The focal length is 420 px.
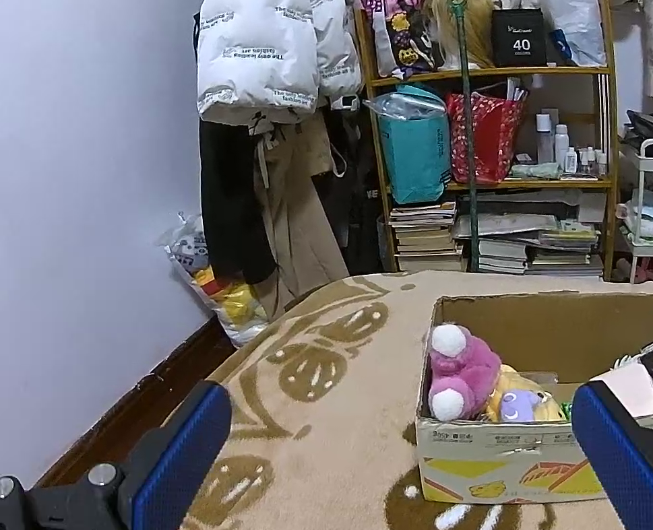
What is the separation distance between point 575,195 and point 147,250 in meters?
1.289

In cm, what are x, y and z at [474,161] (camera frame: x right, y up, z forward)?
(39.0, 28.0, 104.3)

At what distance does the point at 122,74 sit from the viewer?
1039 millimetres

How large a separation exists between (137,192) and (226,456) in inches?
37.75

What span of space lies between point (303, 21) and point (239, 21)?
159 millimetres

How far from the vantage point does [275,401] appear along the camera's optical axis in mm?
458

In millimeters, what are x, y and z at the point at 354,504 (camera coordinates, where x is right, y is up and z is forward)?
(16, -199, 305)

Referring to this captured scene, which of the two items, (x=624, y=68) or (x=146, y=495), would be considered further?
(x=624, y=68)

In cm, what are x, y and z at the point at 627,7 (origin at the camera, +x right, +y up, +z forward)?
(89.9, 83.5, 86.3)

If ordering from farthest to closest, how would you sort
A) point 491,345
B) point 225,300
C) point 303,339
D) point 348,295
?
point 225,300 > point 348,295 > point 303,339 > point 491,345

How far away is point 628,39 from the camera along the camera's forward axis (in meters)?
0.929

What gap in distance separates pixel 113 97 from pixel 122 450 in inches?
39.84

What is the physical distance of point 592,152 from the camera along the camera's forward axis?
1003mm

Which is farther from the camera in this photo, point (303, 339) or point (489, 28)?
point (489, 28)

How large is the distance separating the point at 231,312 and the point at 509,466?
3.651 ft

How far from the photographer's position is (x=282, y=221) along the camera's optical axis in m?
1.226

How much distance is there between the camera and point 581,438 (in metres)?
0.088

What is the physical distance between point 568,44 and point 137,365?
1530 millimetres

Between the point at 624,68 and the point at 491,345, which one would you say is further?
the point at 624,68

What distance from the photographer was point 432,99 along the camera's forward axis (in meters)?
1.041

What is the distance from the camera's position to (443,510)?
11.01 inches

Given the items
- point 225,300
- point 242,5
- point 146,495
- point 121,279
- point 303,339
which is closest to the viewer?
point 146,495

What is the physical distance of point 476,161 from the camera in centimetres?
107.4
